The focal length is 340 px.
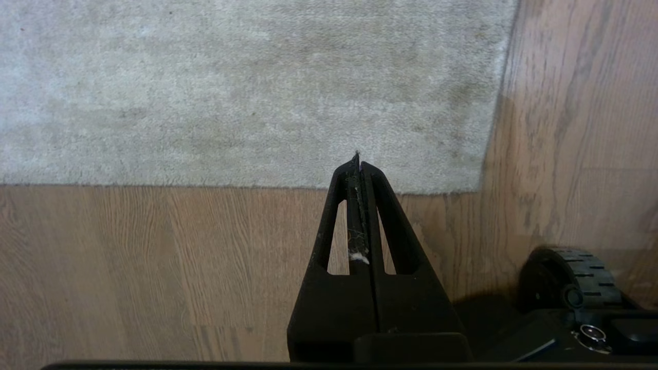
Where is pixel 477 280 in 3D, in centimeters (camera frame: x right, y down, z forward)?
(26.0, 15.5, 57.4)

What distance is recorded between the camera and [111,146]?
498 millimetres

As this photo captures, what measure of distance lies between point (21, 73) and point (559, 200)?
0.819 metres

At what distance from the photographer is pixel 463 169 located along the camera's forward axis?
1.588 ft

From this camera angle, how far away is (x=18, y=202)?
1.845 feet

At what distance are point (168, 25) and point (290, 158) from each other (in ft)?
0.779

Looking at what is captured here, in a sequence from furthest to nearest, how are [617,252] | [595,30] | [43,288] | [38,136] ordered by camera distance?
[43,288] > [617,252] > [38,136] > [595,30]

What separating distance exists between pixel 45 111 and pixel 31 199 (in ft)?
0.569

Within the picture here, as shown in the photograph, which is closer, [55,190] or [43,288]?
[55,190]

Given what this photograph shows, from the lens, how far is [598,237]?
1.759 feet

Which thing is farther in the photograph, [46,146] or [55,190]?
[55,190]

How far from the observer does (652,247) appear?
1.765 ft

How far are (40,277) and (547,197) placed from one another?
916mm

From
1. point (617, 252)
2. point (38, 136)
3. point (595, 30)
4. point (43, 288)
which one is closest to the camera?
point (595, 30)

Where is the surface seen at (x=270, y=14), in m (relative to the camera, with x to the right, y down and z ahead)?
(-0.076, -0.230, 0.424)

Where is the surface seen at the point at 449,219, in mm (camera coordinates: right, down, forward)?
(195, 44, 534)

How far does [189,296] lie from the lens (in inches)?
24.12

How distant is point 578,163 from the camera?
0.493 metres

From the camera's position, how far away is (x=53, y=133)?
0.498 m

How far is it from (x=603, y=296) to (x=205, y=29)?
2.039 feet

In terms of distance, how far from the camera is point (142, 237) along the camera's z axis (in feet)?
1.869

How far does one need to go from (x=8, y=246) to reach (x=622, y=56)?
103.5cm

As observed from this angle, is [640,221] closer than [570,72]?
No
